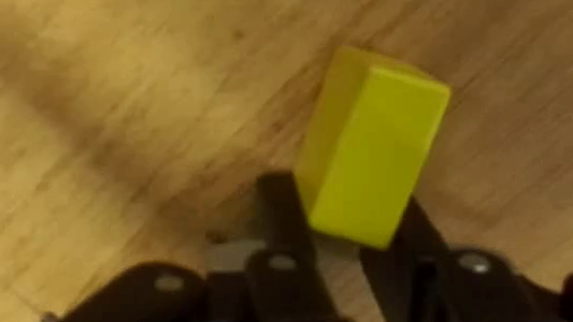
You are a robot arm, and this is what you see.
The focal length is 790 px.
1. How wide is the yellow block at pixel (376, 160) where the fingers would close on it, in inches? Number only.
0.9
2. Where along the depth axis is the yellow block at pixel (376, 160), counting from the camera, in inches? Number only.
5.7
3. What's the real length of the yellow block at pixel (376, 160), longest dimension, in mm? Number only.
36
